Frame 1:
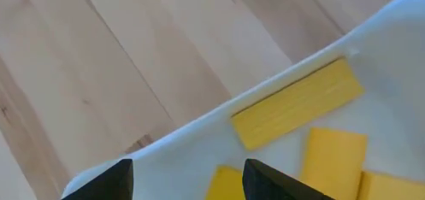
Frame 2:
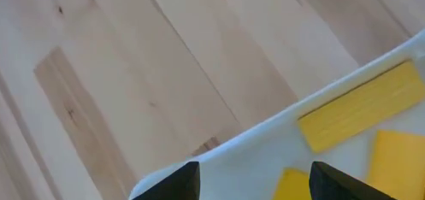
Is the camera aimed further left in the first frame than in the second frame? No
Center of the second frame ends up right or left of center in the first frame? Left
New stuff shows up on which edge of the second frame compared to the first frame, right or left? Left
